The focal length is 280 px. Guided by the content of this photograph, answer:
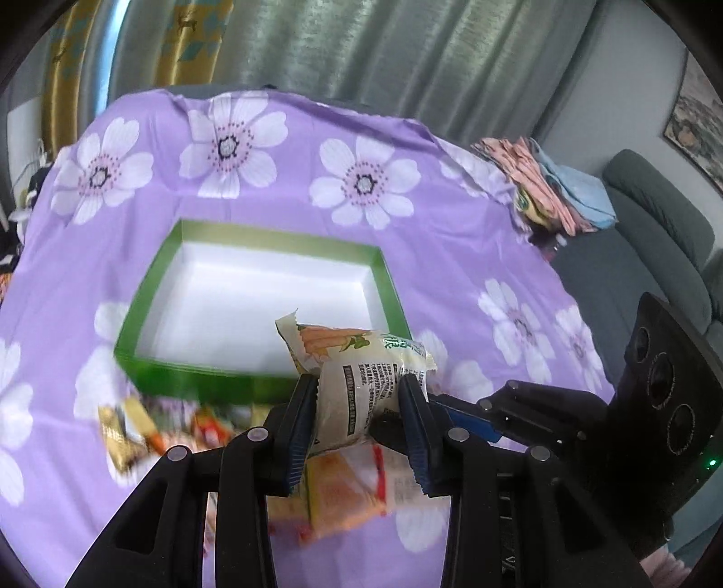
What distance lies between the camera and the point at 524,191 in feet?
2.100

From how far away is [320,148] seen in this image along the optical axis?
50.9cm

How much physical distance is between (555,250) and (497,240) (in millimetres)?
220

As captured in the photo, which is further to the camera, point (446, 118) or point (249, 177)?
point (446, 118)

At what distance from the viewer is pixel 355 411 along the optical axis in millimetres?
105

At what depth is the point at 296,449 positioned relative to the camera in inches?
3.00

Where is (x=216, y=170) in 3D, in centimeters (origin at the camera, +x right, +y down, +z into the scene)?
(-27.9, -24.4, 45.1)

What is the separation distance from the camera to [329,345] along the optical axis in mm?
116

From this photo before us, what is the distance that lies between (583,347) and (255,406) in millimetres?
795

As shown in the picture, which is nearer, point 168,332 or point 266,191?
point 168,332

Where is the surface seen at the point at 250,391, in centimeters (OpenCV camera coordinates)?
(-9.2, 7.9, 20.8)

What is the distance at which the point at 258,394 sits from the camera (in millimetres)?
215

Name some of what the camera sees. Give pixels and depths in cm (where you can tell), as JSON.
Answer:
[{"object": "green box", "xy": [389, 289], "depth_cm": 32.4}, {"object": "pale snack packet", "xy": [362, 376], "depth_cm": 11.0}, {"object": "gold-wrapped snack", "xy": [122, 434]}, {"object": "grey sofa", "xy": [657, 253]}]

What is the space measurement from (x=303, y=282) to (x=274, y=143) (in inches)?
12.25

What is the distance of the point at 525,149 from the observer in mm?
629

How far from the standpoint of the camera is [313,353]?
0.370ft

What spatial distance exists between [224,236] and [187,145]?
279mm

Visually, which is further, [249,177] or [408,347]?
[249,177]
